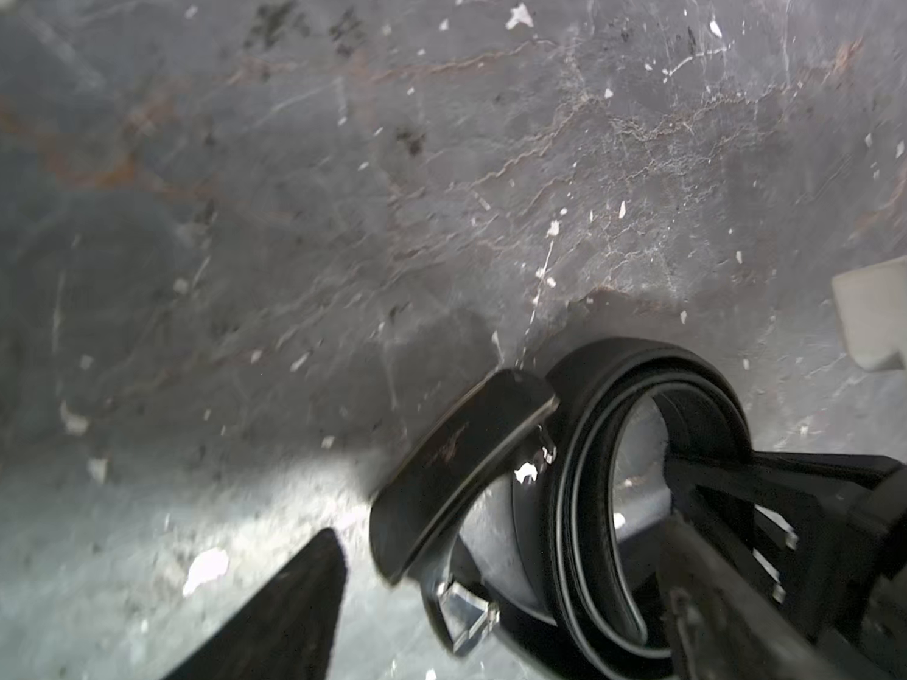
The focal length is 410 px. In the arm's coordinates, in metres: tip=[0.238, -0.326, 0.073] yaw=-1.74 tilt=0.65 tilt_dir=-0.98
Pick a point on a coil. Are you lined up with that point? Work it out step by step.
Coil: at (589, 483)
Going straight down, the gripper lands at: (462, 516)
Gap right in the image ≈ 0.048 m
Gap up in the image ≈ -0.001 m
Image right, in the arm's axes = (cos(yaw), sin(yaw)) = (cos(-1.74), sin(-1.74)) = (-0.168, -0.986)
Image up, in the arm's axes = (-sin(yaw), cos(yaw)) = (0.986, -0.168)
Move = gap right · image right + gap up · image up = 0.048 · (-0.168, -0.986) + (-0.001) · (0.986, -0.168) = (-0.009, -0.047) m
Goal = tip + move = (0.238, -0.326) + (-0.009, -0.047) = (0.229, -0.373) m
Length of the move = √((-0.009)² + (-0.047)²) = 0.048 m
Lined up (within 0.02 m)? 0.048 ≥ 0.02, so no
